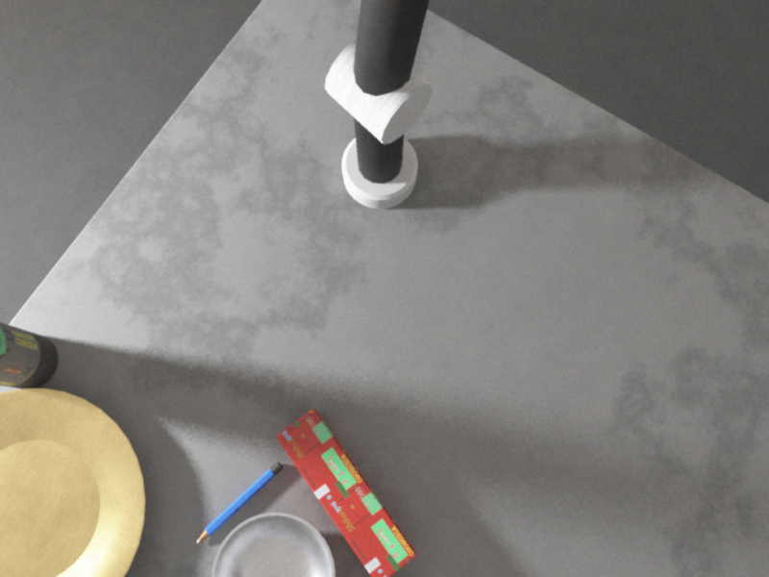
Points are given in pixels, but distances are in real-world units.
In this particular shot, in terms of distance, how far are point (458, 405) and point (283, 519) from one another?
216 millimetres

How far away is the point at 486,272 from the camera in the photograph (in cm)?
76.4

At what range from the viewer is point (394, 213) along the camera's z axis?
2.557 ft

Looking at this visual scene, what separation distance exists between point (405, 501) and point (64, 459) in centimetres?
35.9

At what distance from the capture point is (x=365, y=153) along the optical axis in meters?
0.683

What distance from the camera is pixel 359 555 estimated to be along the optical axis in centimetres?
66.3

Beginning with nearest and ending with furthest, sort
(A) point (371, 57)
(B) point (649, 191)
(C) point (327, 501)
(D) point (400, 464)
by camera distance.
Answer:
(A) point (371, 57) → (C) point (327, 501) → (D) point (400, 464) → (B) point (649, 191)

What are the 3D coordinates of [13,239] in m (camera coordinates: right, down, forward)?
(-0.776, -0.102, 1.429)

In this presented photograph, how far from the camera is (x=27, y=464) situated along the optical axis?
71.4cm

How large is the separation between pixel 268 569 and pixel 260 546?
0.024m

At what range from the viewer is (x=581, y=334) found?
0.749 m

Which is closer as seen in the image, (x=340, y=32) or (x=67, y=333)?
(x=67, y=333)

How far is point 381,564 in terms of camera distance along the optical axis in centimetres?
66.1

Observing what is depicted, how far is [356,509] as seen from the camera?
0.673 meters

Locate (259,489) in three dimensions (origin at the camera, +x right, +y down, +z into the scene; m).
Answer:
(-0.130, 0.207, 0.705)

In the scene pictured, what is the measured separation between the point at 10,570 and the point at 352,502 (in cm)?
35.5

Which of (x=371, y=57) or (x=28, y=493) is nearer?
(x=371, y=57)

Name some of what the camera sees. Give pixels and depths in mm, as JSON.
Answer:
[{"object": "pencil", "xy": [241, 501], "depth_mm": 701}]
